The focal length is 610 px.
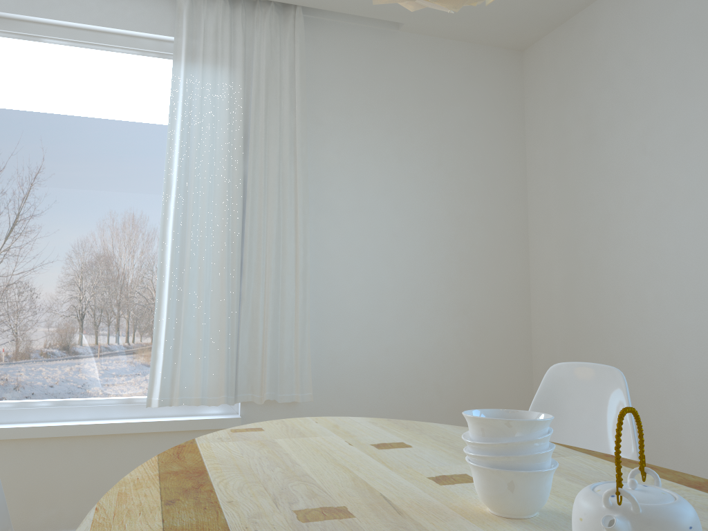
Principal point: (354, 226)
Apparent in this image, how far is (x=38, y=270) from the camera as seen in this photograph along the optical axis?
9.56 feet

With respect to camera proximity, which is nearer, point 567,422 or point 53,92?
point 567,422

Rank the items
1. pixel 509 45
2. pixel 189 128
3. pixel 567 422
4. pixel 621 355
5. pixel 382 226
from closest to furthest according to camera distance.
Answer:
pixel 567 422, pixel 621 355, pixel 189 128, pixel 382 226, pixel 509 45

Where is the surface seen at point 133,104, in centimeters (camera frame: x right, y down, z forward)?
(-114, -63, 316)

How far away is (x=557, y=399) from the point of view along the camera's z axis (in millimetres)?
2017

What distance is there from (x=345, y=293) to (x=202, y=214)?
0.86 metres

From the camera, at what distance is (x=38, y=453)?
108 inches

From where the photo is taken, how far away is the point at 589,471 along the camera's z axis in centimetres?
129

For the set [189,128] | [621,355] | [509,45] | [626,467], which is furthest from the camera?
[509,45]

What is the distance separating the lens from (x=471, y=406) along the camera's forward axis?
11.3 feet

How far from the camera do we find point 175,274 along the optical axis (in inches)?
116

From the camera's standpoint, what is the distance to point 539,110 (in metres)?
3.67

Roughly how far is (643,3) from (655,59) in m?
0.31

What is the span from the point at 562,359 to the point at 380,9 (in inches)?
85.0

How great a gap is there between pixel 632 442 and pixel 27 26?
3.16 metres

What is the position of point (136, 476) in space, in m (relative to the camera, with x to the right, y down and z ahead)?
(-0.43, 0.50, 1.22)

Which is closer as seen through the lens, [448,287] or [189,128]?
[189,128]

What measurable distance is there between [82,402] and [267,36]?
2.05 meters

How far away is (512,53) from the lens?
3.84m

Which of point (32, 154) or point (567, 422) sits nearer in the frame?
point (567, 422)

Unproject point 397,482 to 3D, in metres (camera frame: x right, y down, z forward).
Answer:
(0.08, 0.50, 1.19)

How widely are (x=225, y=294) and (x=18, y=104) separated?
137 centimetres

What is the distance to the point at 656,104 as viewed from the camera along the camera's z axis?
2809 mm
